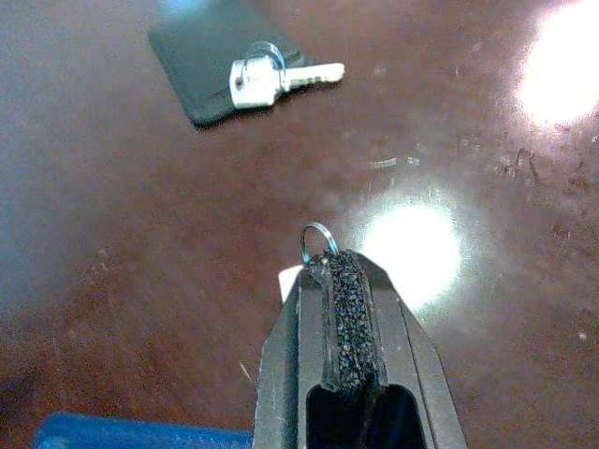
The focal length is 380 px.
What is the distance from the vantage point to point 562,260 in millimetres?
120

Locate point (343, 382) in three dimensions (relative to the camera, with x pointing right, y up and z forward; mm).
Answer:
(7, -28, 65)

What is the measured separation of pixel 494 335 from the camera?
11.1 cm

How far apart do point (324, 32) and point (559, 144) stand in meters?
0.130

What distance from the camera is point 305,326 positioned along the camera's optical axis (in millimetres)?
74

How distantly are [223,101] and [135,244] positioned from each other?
0.081m

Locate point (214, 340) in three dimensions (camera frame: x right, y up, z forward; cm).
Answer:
(-2.7, -3.9, 12.3)

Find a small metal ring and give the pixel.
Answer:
(319,238)

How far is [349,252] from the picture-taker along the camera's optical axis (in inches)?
3.83

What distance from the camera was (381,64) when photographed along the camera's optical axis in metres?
0.188

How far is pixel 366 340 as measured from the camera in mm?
71

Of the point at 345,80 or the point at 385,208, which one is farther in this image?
the point at 345,80

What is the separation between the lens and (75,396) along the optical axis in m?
0.121

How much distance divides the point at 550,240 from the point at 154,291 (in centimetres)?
13.7

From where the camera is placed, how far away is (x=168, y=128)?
0.619 feet

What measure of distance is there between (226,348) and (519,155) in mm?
129

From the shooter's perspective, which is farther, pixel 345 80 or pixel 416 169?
pixel 345 80

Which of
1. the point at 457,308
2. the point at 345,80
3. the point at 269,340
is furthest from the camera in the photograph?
the point at 345,80
